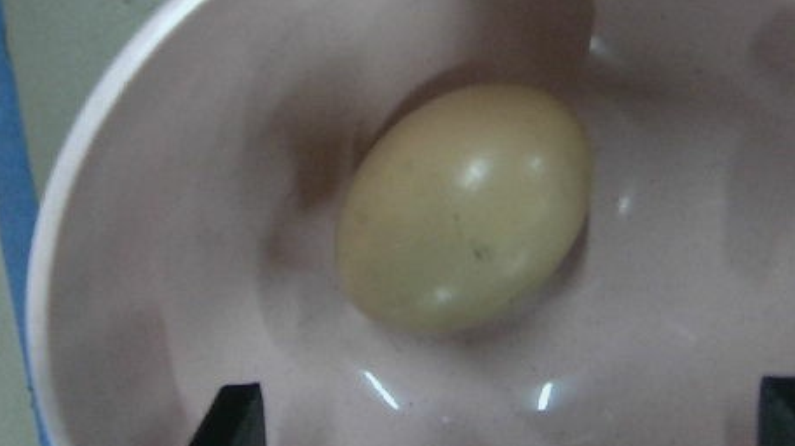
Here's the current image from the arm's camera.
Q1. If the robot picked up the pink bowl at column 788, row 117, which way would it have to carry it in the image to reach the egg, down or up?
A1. down

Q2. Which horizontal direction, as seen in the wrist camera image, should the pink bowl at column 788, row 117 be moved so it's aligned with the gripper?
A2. left

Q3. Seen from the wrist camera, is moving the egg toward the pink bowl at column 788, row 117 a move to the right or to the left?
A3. right

